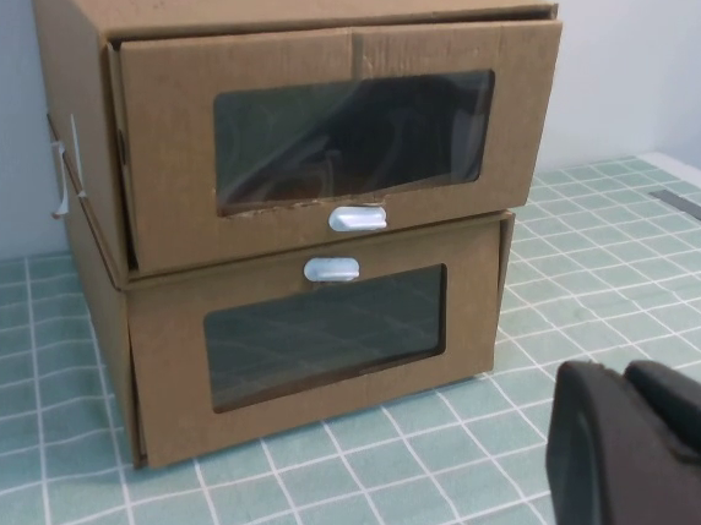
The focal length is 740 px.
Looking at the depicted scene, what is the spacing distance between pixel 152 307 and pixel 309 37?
18.1 centimetres

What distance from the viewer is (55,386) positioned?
570mm

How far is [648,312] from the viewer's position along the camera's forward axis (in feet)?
2.244

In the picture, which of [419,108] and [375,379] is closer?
[419,108]

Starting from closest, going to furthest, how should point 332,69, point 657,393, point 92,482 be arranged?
point 657,393 < point 332,69 < point 92,482

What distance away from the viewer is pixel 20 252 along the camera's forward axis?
2.500 feet

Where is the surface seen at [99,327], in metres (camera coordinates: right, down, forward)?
(-0.198, 0.052, 0.590)

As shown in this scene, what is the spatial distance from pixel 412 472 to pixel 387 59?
26.8 cm

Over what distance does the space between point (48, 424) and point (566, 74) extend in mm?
726

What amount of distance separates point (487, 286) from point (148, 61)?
29.6 centimetres

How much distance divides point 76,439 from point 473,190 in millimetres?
322

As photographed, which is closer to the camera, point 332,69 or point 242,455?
point 332,69

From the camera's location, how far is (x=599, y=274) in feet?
2.441

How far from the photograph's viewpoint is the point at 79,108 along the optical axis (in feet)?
1.558

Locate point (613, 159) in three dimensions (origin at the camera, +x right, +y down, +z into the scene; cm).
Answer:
(35.7, -14.0, 102.5)

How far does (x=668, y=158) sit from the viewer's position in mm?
1037

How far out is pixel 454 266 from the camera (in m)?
0.528

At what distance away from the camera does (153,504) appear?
0.470m

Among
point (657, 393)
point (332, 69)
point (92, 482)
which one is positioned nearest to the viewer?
point (657, 393)

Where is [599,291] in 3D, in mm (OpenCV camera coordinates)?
(236, 28, 715)

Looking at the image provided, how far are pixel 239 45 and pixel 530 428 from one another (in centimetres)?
33.7

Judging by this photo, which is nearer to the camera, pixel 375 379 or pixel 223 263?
pixel 223 263

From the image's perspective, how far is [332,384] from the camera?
52.5cm
